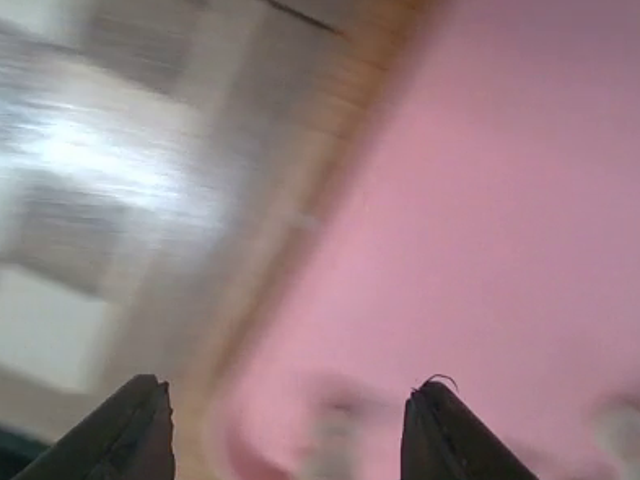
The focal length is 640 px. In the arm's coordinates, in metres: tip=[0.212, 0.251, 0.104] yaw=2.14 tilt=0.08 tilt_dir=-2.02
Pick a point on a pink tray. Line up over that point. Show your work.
Pink tray: at (565, 228)
Spot straight below the gripper: (308, 202)
Offset right in the image: about 0.071 m
Offset up in the image: about -0.009 m
Image right, in the arm's axes = (cos(yaw), sin(yaw)) = (cos(2.14), sin(2.14)) = (-0.539, 0.842)
Image up, in the arm's axes = (-sin(yaw), cos(yaw)) = (-0.842, -0.539)
Move = offset right * image right + offset up * image up = 0.071 * (-0.539, 0.842) + (-0.009) * (-0.842, -0.539) = (-0.031, 0.065) m
New position = tip + move = (0.212, 0.251) + (-0.031, 0.065) = (0.181, 0.316) m
Length of the move = sqrt((-0.031)^2 + 0.065^2) = 0.072 m
Lined up before moving (within 0.02 m)? 0.072 >= 0.02, so no
